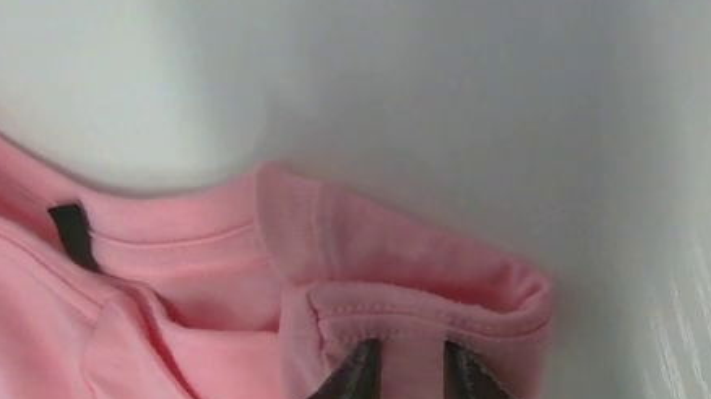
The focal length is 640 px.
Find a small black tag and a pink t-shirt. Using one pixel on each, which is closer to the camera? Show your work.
Small black tag: pixel (68, 216), depth ≈ 20.0 cm
Pink t-shirt: pixel (237, 289), depth ≈ 17.5 cm
Compare the depths: 17.5 < 20.0
Closer to the camera: pink t-shirt
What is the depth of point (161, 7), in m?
0.18
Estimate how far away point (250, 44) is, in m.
0.17
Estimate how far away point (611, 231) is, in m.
0.14
